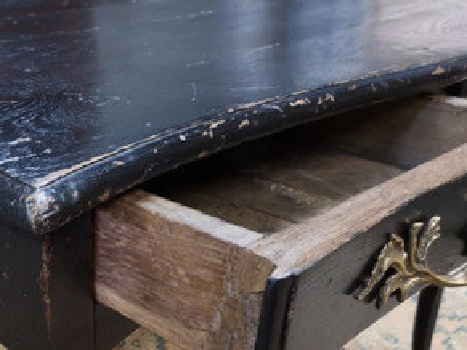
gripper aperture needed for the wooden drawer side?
Just about 0.106 metres.
